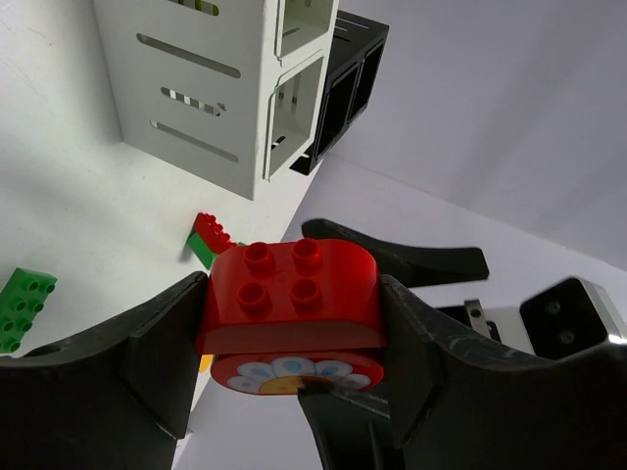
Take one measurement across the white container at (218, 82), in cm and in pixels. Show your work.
True span ≈ 15.9 cm
Edges: (116, 99), (320, 99)
Span in the image = 320 − 116 = 204 px
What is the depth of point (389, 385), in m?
0.12
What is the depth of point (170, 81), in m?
0.26
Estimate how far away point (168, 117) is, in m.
0.28
